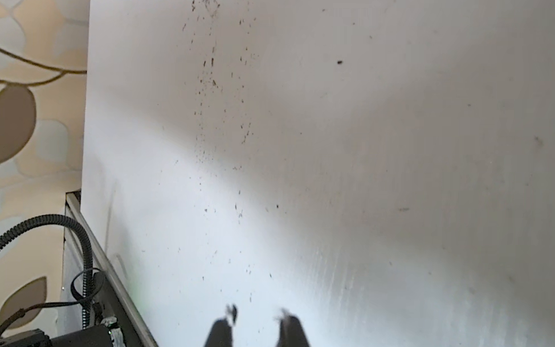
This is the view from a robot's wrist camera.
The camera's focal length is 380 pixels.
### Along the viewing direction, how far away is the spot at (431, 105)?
0.135 m

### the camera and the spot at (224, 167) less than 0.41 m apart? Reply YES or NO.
YES

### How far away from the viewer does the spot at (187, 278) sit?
0.292 m

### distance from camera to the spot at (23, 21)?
0.502 m

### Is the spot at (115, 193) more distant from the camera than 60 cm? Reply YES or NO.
NO

